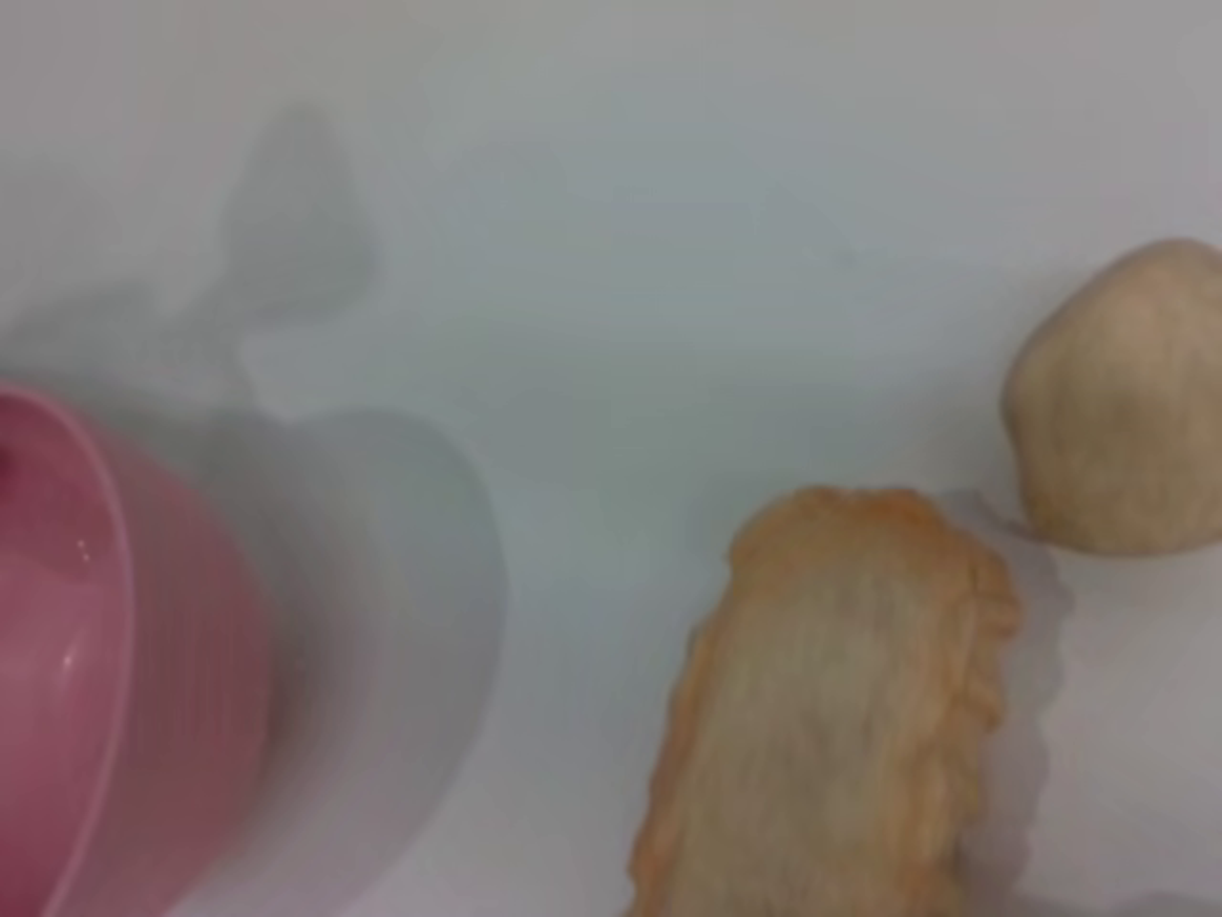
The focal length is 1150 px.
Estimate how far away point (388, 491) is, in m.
0.32
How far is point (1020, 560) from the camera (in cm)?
23.6
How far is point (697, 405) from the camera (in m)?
0.28
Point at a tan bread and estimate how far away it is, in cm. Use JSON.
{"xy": [1114, 390], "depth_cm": 20.3}
